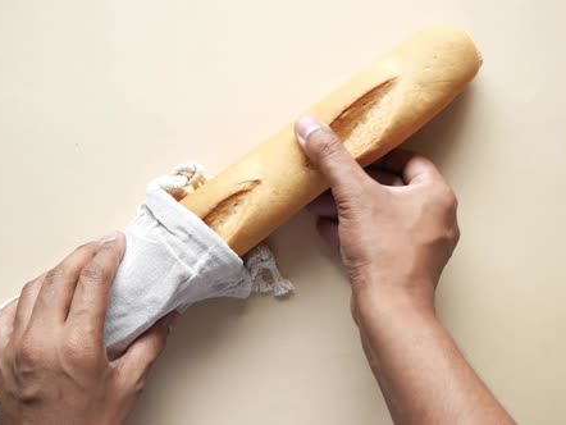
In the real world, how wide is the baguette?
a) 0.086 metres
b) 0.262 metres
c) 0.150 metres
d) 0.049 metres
d) 0.049 metres
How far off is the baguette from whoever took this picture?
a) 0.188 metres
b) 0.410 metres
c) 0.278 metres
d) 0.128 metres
b) 0.410 metres
